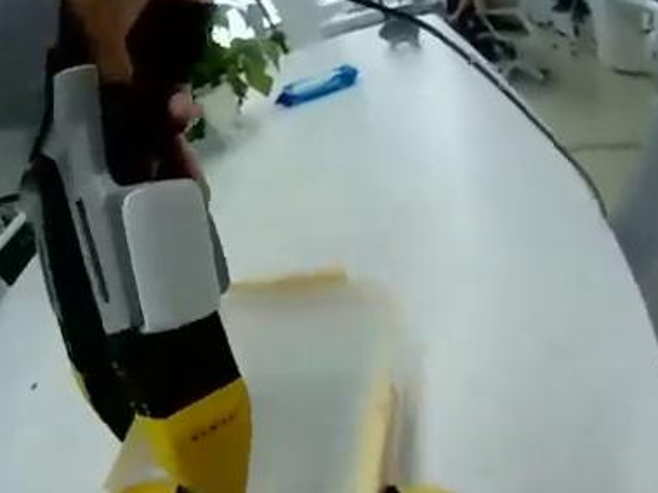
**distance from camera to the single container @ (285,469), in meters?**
0.173

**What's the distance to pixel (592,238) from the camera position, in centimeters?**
22.6

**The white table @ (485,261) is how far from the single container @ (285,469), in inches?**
7.4

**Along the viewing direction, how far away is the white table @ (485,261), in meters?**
0.246

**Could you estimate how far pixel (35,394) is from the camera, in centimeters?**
30.8

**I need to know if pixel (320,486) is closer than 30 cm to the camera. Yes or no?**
yes

